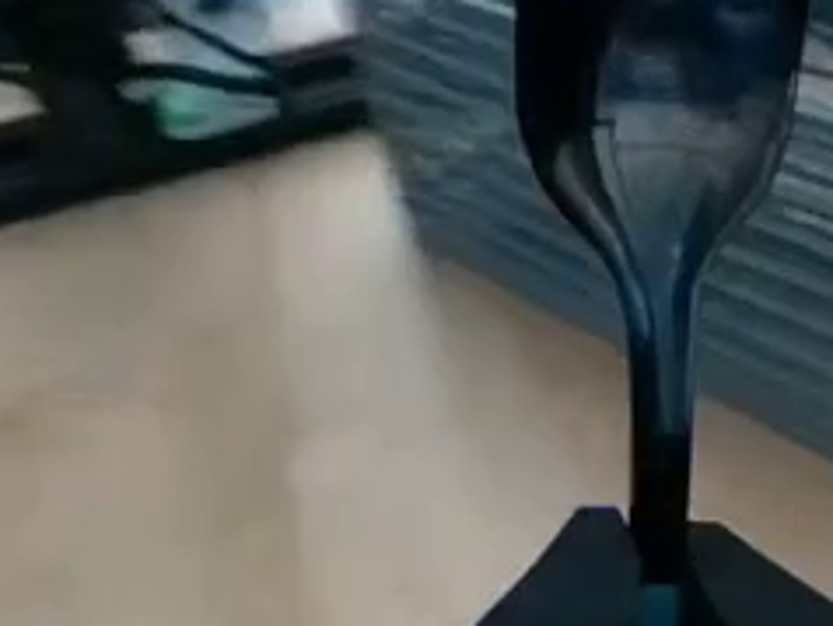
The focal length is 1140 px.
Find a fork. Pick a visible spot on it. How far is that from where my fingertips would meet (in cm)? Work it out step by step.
Where the fingertips would meet: at (649, 552), depth ≈ 10.9 cm
Fork: at (652, 64), depth ≈ 11.0 cm
Forward = object depth − fingertip depth = 11.0 − 10.9 = 0.1 cm
Right of the fingertips ≈ 0.0 cm
Down from the fingertips ≈ -4.7 cm
Straight-line distance = √(forward² + right² + down²) = √(0.1² + 0.0² + (-4.7)²) = 4.7 cm
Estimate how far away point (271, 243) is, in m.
0.51
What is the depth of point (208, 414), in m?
0.43
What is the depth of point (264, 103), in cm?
56.6
